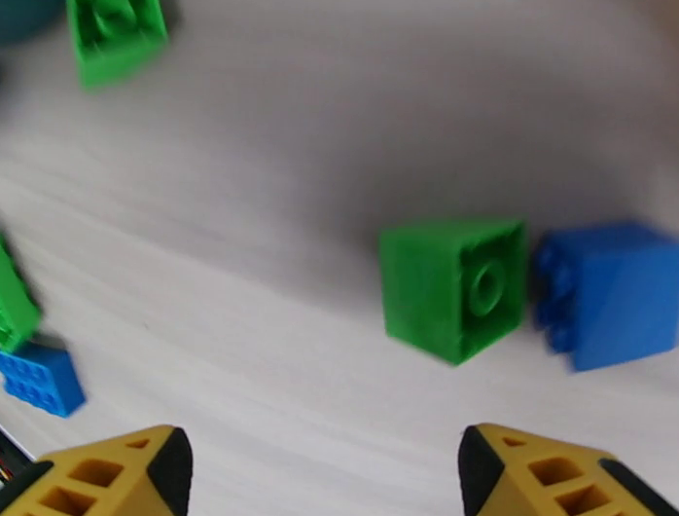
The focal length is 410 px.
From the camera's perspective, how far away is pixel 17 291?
0.16 meters

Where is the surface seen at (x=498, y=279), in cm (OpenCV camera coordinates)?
(4.1, 0.6, 10.1)

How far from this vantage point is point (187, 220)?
135mm

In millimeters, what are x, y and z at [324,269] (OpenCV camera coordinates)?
(-5, 3, 129)

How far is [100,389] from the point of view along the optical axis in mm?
173

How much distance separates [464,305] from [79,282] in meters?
0.16

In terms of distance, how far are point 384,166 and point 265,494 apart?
15.3cm

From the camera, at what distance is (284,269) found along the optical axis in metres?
0.13

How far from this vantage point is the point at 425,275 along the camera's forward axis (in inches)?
3.84

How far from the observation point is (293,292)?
0.439 feet

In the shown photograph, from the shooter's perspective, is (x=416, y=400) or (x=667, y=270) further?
(x=416, y=400)

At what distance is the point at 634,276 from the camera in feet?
0.25

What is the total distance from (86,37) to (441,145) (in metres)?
0.12

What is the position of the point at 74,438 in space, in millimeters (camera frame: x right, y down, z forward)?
(-167, 116, 197)

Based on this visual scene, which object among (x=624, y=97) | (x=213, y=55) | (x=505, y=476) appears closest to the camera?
(x=505, y=476)

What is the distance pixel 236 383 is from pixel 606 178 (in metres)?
0.15

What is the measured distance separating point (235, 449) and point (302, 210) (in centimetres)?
10.9

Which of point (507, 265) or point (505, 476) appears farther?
point (507, 265)

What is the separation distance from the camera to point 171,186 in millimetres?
133

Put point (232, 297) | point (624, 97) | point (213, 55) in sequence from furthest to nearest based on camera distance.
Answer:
point (232, 297), point (213, 55), point (624, 97)

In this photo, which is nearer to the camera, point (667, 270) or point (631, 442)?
point (667, 270)

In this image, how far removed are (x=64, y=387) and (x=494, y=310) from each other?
19.7cm

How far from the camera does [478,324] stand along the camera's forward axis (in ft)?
0.34
